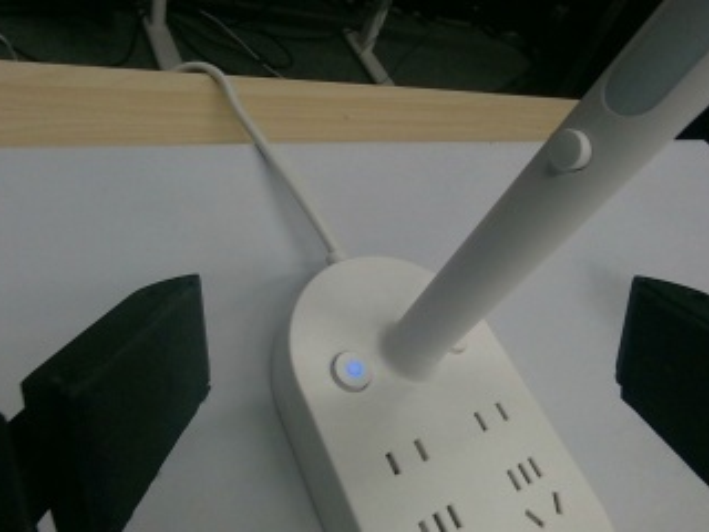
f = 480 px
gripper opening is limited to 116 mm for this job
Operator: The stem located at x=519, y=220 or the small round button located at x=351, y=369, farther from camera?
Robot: The small round button.
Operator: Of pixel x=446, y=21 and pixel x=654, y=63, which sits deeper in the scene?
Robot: Pixel x=446, y=21.
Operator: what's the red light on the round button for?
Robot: the light on that button is blue, not red, and the photo doesn't show what it's for.
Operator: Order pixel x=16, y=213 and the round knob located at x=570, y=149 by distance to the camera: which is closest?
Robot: The round knob located at x=570, y=149.
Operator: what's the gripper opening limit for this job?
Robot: 116 mm
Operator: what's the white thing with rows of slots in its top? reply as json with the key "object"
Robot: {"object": "power strip"}
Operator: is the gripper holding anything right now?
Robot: no, the jaws are open and don't seem to be holding or touching anything.
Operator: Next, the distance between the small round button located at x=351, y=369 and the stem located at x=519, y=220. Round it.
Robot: 9 cm.
